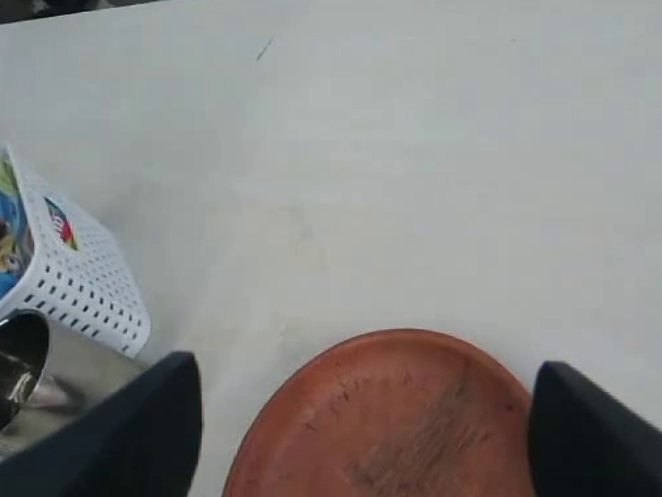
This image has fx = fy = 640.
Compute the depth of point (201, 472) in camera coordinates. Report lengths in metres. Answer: 0.329 m.
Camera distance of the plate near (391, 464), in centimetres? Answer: 26.3 cm.
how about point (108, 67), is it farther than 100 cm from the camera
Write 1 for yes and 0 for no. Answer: 0
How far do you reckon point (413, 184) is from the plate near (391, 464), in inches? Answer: 5.8 in.
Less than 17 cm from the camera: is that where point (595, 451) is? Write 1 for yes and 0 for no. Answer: 1
